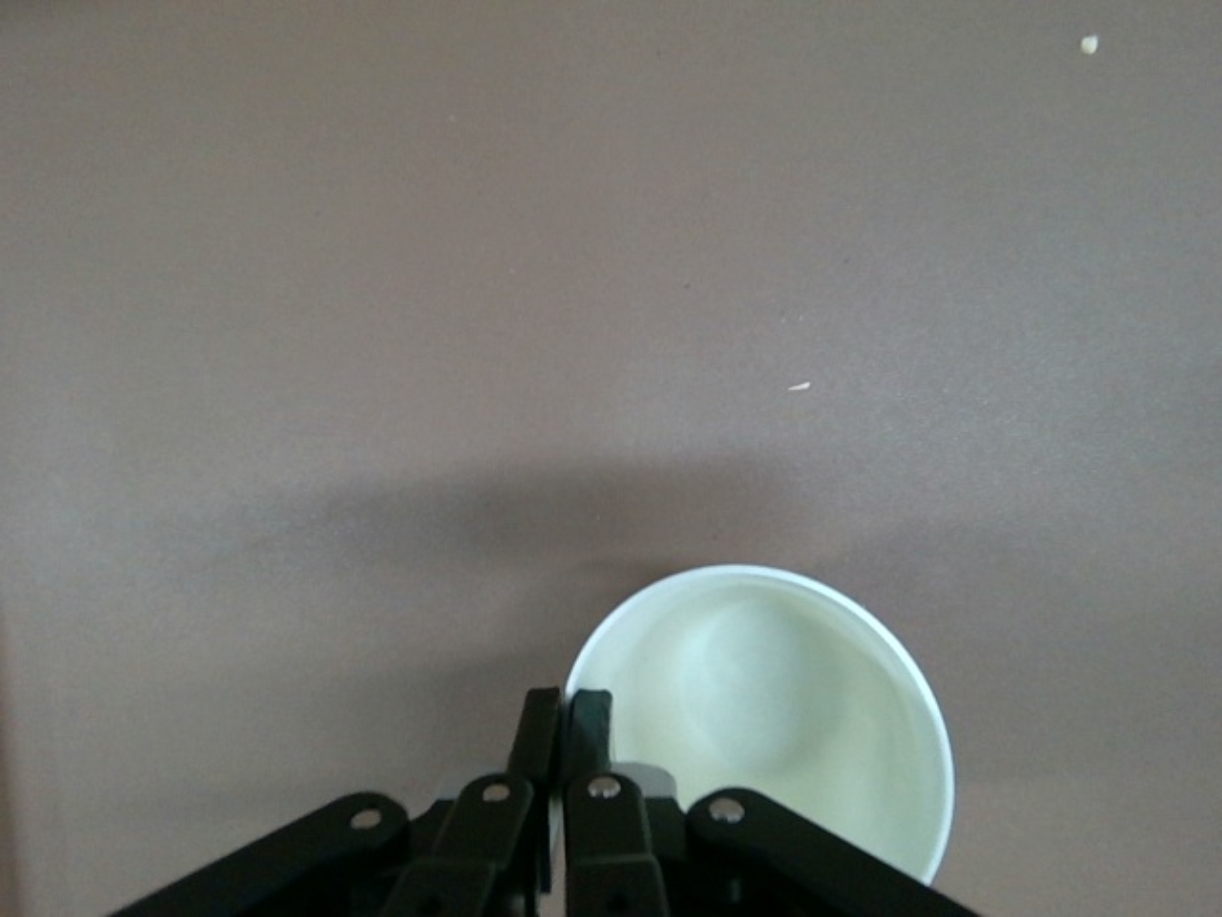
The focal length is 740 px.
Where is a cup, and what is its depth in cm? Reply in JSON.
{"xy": [753, 679], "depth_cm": 21.5}
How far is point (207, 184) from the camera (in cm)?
25.6
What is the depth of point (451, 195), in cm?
24.1
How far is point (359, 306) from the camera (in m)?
0.246
